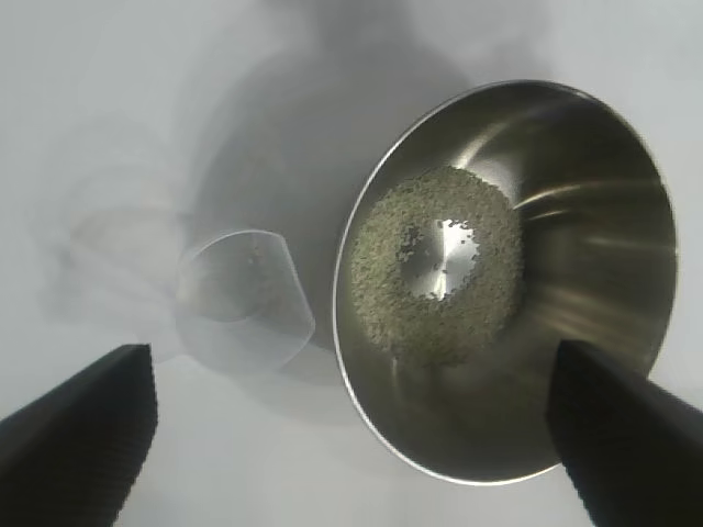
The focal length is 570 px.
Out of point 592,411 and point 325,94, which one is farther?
point 325,94

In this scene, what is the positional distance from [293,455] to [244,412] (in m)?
0.046

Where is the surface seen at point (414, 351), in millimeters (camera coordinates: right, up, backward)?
(37, -69, -384)

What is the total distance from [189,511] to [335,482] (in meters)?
0.096

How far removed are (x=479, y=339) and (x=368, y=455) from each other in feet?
0.364

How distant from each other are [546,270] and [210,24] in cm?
25.8

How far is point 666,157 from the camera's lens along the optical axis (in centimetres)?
43.0

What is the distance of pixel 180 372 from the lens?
34.4cm

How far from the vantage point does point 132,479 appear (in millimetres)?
113

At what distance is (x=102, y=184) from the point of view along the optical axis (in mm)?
322

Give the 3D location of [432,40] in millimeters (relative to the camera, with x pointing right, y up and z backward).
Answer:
(45, 132, -359)

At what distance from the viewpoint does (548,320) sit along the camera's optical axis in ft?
1.221

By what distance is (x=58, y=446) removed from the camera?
8.7 cm

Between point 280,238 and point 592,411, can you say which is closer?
point 592,411

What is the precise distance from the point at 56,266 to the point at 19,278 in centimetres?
2.0

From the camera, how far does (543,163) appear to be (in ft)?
1.122

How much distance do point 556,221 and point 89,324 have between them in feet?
0.954

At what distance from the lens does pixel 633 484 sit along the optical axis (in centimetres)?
9.3

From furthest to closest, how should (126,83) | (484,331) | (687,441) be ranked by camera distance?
(484,331) → (126,83) → (687,441)

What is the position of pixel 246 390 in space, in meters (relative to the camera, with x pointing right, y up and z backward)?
(-0.072, -0.089, -0.362)

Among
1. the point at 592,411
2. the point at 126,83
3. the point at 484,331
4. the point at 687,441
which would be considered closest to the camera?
the point at 687,441

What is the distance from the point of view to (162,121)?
1.066ft
